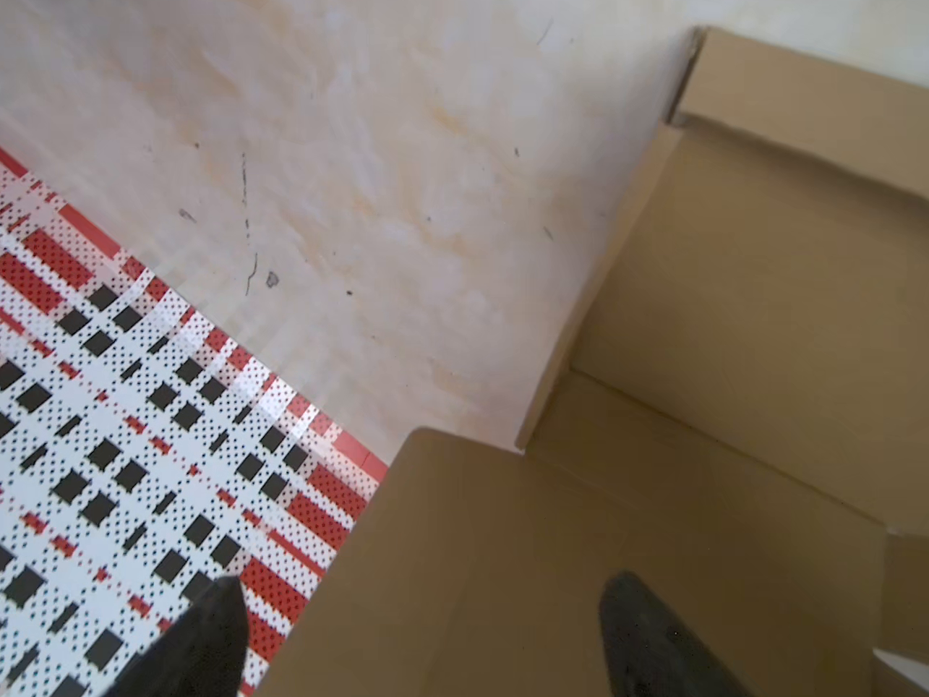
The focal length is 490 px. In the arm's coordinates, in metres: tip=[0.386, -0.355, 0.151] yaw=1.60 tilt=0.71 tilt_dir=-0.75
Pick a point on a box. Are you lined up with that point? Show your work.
Box: at (842, 323)
Going straight down, the gripper lands at: (630, 181)
Gap right in the picture ≈ 0.076 m
Gap up in the picture ≈ -0.020 m
Picture right, in the arm's axes = (cos(yaw), sin(yaw)) = (cos(1.60), sin(1.60)) = (-0.029, 1.000)
Picture up, in the arm's axes = (-sin(yaw), cos(yaw)) = (-1.000, -0.029)
Move = gap right * picture right + gap up * picture up = 0.076 * (-0.029, 1.000) + (-0.020) * (-1.000, -0.029) = (0.018, 0.077) m
Target = tip + move = (0.386, -0.355) + (0.018, 0.077) = (0.404, -0.278) m
Distance to move = sqrt(0.018^2 + 0.077^2) = 0.079 m
Lined up (within 0.02 m)? 0.079 >= 0.02, so no
